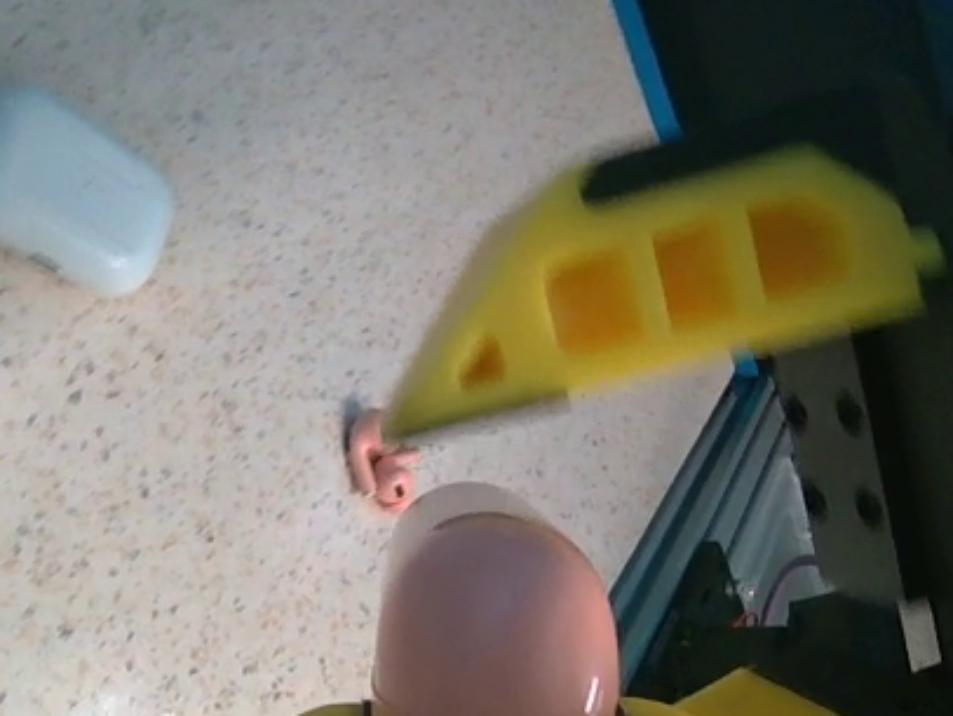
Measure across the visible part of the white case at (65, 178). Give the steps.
Real span: about 4.3 cm
Endpoints: (24, 255), (96, 123)
Span in pixels = sqrt((96 - 24)^2 + (255 - 123)^2) = 150 px
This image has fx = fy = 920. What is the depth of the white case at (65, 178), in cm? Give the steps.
Distance from the camera = focal length * real span / span in pixels = 920 * 4.3 / 150 = 26.4 cm
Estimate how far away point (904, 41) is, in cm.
59.7
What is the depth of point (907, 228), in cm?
9.8
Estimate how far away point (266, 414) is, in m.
0.315
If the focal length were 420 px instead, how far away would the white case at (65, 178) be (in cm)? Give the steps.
Distance from the camera = focal length * real span / span in pixels = 420 * 4.3 / 150 = 12.0 cm
